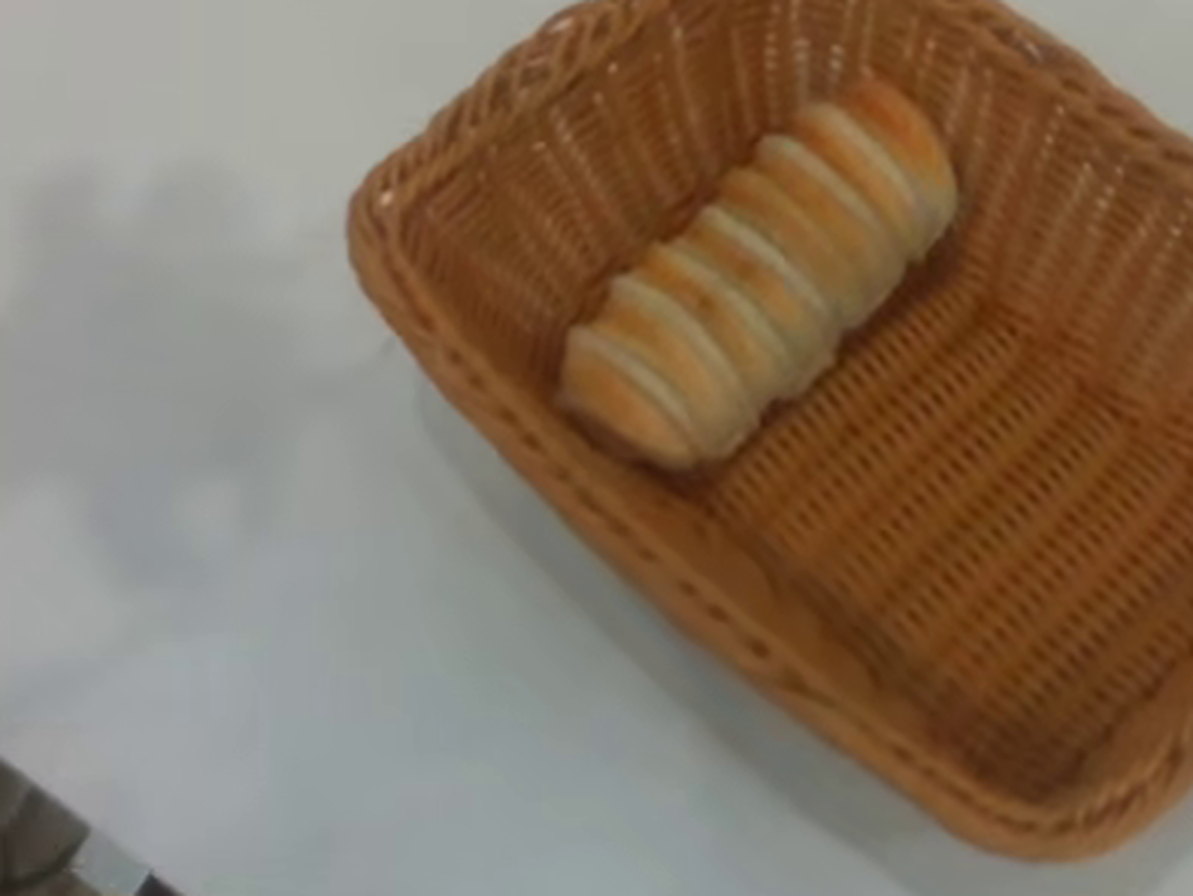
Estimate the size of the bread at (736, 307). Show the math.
True size ≈ 14.4 cm
Opposite edges: (603, 436), (929, 124)
Size in pixels = √((929 − 603)² + (436 − 124)²) = 451 px
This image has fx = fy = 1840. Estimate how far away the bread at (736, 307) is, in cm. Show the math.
Distance from the camera = focal length × true size / size in pixels = 1840 × 14.4 / 451 = 58.7 cm
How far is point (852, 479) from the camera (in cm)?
57.7
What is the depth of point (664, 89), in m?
0.579
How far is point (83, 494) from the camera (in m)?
0.602
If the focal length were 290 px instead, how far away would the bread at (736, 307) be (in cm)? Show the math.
Distance from the camera = focal length × true size / size in pixels = 290 × 14.4 / 451 = 9.3 cm
